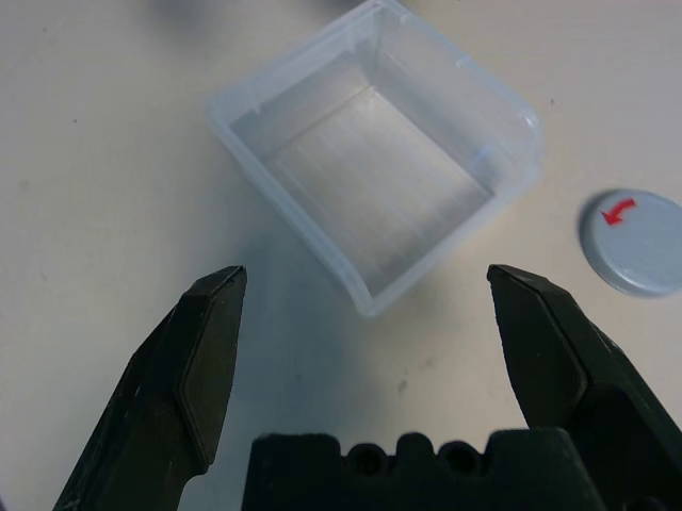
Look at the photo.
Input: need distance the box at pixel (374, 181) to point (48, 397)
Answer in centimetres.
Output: about 17.6cm
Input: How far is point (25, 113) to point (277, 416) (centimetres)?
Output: about 22.5cm
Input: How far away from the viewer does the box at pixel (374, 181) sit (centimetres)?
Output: about 21.0cm
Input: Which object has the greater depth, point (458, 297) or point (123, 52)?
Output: point (123, 52)
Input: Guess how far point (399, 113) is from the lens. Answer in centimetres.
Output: about 22.8cm
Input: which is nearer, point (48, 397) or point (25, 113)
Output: point (48, 397)
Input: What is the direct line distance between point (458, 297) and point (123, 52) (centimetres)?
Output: about 24.5cm
